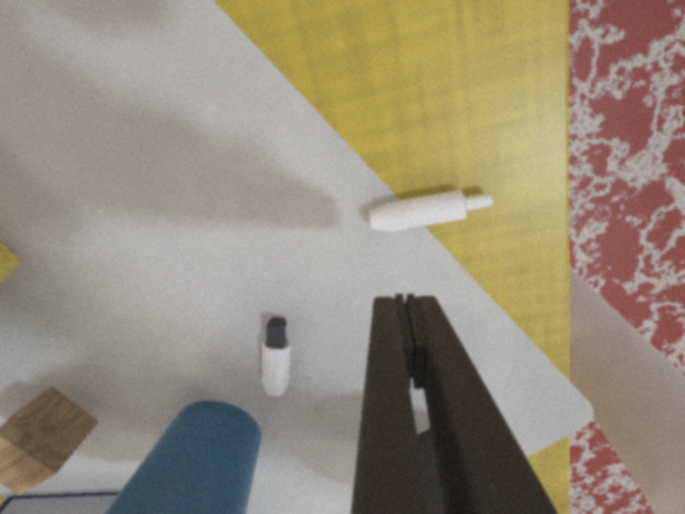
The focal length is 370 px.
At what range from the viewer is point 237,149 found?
0.142 m

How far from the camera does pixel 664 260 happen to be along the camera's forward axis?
955 millimetres

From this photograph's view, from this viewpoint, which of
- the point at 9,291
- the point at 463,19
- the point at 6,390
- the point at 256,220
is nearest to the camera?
the point at 463,19

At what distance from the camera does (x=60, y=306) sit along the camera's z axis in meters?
0.180

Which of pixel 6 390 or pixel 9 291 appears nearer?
pixel 9 291

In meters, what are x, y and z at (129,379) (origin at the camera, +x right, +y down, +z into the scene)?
(-0.108, 0.062, 0.196)

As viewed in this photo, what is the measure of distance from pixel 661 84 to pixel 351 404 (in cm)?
102.7

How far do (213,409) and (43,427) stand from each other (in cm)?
8.0

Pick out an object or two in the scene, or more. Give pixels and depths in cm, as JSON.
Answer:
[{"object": "cube", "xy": [33, 441], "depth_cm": 18.3}, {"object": "plug", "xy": [427, 210], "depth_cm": 13.5}]

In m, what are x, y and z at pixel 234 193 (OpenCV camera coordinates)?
(-0.042, -0.025, 0.149)

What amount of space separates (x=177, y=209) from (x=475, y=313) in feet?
0.439

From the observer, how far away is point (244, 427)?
193 millimetres

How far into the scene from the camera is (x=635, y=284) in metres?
0.992

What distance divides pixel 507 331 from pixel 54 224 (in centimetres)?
20.0

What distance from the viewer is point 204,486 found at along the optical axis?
15.7 centimetres

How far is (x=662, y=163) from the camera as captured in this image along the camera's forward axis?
0.854m

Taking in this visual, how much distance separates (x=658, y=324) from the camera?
3.408ft

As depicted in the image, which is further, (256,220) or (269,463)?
(269,463)
